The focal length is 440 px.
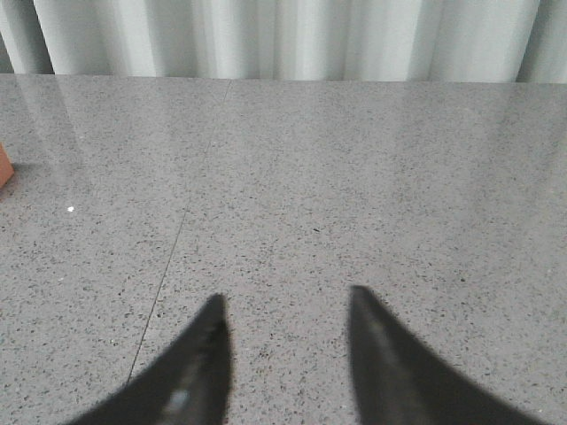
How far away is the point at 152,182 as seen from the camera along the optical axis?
0.46 metres

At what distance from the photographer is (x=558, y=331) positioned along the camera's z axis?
310 millimetres

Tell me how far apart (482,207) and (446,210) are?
36 mm

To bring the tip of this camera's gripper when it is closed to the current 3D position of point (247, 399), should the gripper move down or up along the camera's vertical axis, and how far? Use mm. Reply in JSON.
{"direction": "down", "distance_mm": 88}

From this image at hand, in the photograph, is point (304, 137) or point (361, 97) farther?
point (361, 97)

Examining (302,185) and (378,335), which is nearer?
(378,335)

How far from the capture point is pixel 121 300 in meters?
0.33

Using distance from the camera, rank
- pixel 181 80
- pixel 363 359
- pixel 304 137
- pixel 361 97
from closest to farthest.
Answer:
pixel 363 359, pixel 304 137, pixel 361 97, pixel 181 80

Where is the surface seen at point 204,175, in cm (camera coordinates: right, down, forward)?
(-8.2, -2.8, 46.7)

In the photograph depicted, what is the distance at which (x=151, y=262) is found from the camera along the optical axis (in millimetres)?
362

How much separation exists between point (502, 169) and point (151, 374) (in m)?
0.49

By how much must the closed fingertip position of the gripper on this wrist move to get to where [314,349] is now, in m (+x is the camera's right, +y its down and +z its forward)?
(0.020, 0.068, 0.181)

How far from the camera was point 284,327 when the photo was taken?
12.24 inches

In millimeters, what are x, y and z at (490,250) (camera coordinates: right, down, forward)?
(179, 41, 376)

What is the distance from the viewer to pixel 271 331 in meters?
0.31

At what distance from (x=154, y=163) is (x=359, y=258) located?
0.838 feet

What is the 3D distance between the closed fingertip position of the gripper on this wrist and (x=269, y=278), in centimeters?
23.3

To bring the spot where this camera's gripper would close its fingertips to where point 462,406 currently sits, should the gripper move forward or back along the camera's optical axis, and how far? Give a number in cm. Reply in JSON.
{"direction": "back", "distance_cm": 5.3}

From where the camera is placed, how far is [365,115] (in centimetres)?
58.5

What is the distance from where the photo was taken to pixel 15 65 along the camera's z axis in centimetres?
69.7

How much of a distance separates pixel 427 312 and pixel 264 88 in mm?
439

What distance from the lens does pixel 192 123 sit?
56.4cm

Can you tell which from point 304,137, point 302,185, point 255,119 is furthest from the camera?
point 255,119

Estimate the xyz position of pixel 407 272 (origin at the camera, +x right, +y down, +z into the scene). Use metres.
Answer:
(0.103, 0.057, 0.355)

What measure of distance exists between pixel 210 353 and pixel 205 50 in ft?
2.20

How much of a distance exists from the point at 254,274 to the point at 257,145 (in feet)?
0.69
